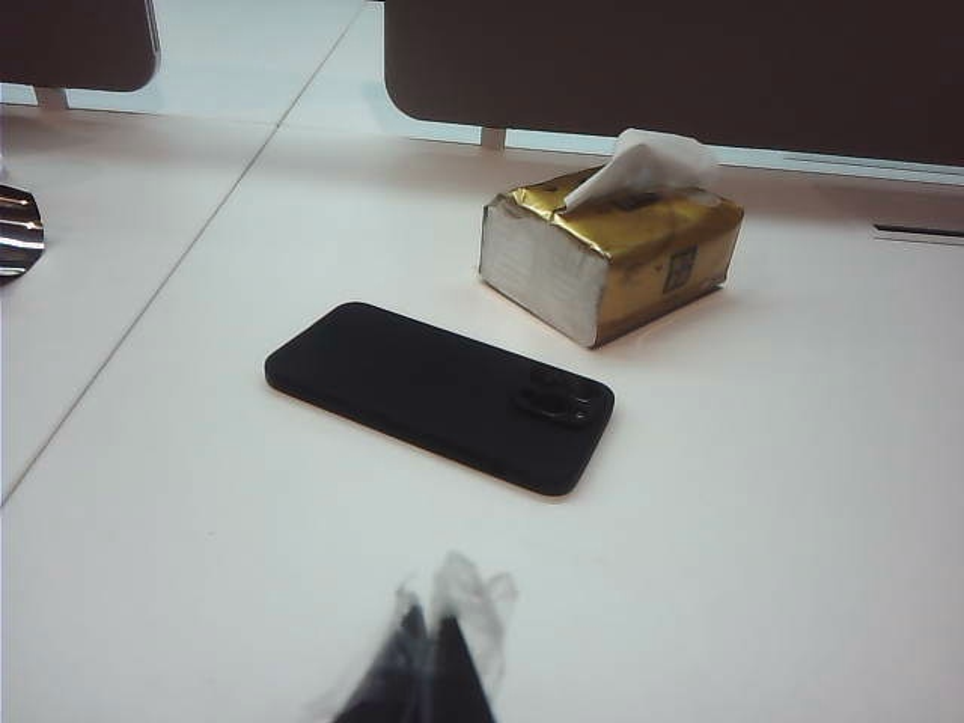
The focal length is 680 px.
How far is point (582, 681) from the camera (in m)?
0.224
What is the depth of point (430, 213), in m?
0.516
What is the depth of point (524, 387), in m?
0.330
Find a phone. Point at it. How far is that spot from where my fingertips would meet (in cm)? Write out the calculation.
Where the fingertips would meet: at (427, 637), depth ≈ 9.5 cm
Phone: at (523, 420), depth ≈ 31.3 cm
Ahead = object depth − fingertip depth = 31.3 − 9.5 = 21.8 cm
Right of the fingertips ≈ 2.2 cm
Down from the fingertips ≈ -1.1 cm
Total distance = √(ahead² + right² + down²) = √(21.8² + 2.2² + (-1.1)²) = 21.9 cm
